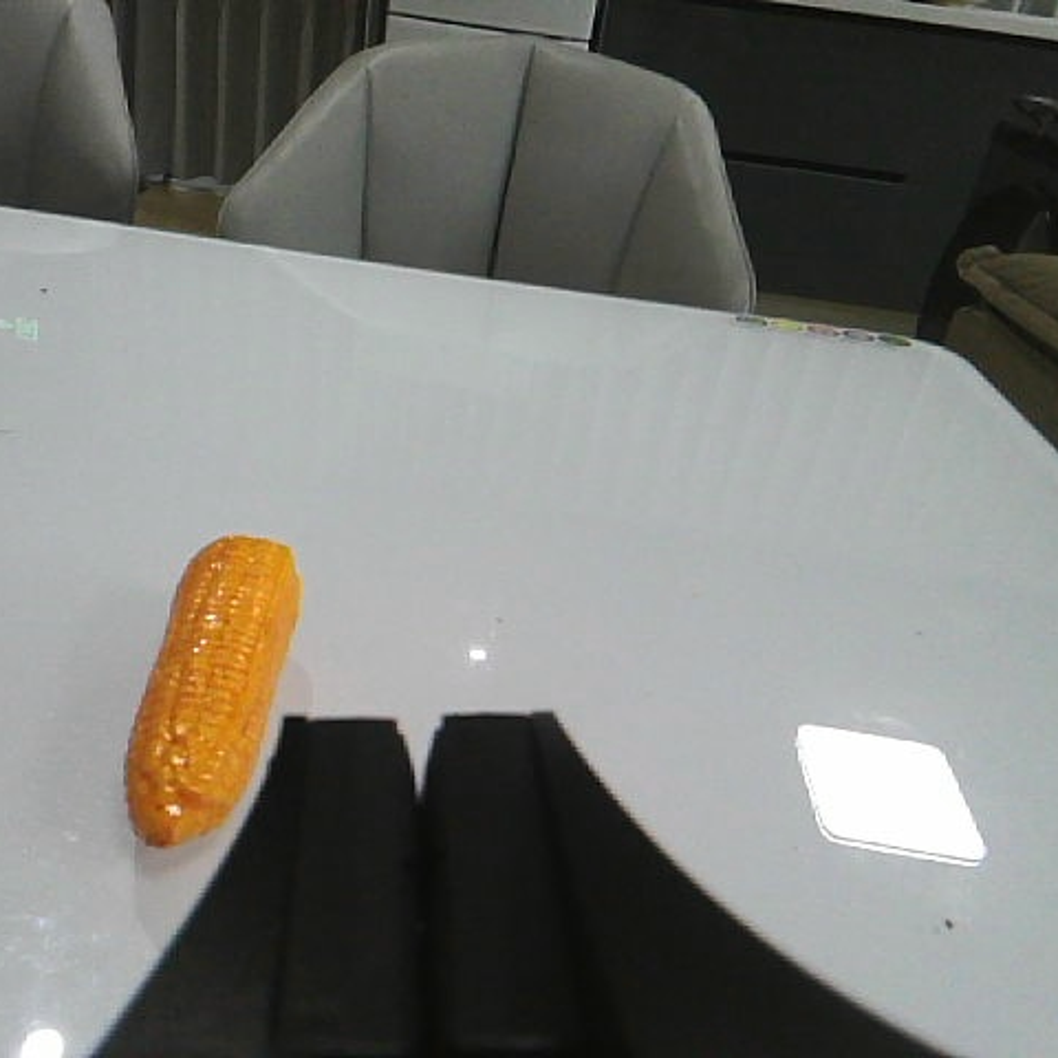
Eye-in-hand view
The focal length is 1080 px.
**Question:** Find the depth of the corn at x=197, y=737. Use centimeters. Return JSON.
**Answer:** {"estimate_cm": 32.0}

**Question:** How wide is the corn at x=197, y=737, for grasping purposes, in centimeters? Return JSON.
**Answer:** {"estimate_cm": 3.8}

